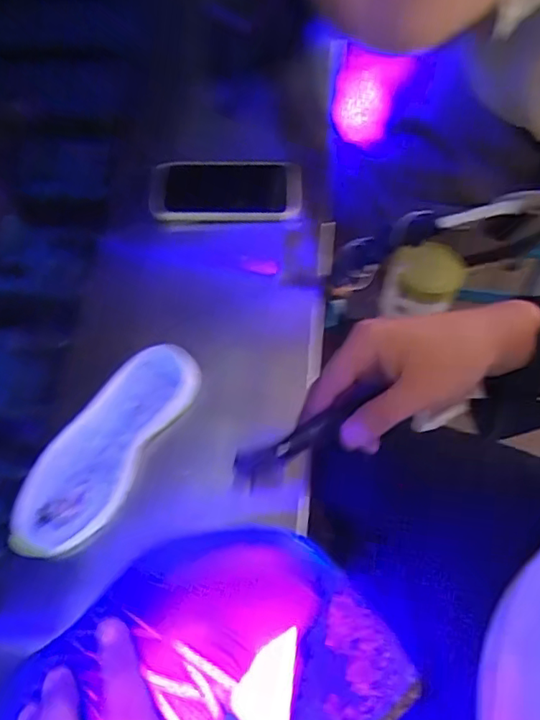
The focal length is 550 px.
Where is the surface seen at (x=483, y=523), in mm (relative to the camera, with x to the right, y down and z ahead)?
(236, 181, 606)

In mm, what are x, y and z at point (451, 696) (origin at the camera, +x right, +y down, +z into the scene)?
(194, 359, 585)

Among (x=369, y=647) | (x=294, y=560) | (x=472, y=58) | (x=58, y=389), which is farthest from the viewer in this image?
(x=369, y=647)

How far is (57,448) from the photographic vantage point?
48.6cm

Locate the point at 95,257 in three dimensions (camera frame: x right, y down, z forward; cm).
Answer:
(-19.8, -11.6, 62.0)

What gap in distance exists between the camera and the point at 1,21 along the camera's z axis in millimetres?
796

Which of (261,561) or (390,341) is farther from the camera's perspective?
(390,341)

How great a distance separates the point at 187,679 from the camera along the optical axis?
0.25m

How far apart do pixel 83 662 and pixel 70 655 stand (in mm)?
14

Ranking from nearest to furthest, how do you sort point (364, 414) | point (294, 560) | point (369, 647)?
1. point (294, 560)
2. point (364, 414)
3. point (369, 647)

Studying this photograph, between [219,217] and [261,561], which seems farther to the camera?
[219,217]

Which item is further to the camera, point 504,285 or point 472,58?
point 504,285

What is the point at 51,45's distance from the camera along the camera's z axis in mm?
808

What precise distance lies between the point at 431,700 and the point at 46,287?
24.42 inches

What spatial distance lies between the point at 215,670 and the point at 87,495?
0.25m

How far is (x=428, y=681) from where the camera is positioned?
0.60m

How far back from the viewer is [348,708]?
1044mm

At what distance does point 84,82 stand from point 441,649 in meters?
0.91

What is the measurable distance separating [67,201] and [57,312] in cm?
14.8

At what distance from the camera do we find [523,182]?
704mm

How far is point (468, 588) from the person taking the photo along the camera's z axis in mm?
604

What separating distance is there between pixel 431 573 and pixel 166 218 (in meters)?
0.49

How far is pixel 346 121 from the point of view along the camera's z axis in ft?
3.08
